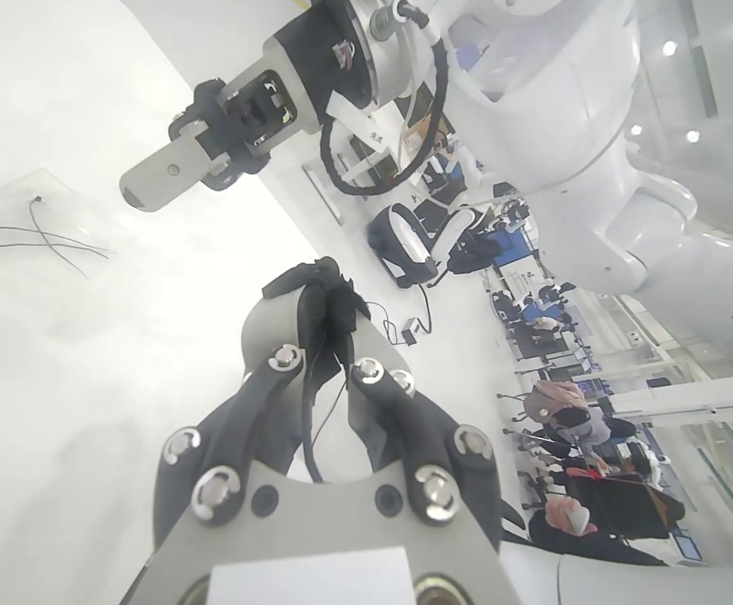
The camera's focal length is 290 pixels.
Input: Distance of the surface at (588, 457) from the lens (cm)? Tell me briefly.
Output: In camera coordinates, the surface at (588, 457) has a depth of 356.2 cm.
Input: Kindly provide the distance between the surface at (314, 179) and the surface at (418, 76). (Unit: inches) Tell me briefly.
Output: The Euclidean distance from the surface at (314, 179) to the surface at (418, 76) measures 86.2 in.
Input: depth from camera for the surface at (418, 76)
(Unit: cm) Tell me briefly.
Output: The distance between the lens and the surface at (418, 76) is 17.8 cm.
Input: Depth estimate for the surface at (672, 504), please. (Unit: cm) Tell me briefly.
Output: Looking through the camera, the surface at (672, 504) is about 301.3 cm away.
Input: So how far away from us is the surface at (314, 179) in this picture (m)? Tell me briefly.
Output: The camera is separated from the surface at (314, 179) by 2.161 m.
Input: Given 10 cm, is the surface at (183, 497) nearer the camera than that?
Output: Yep
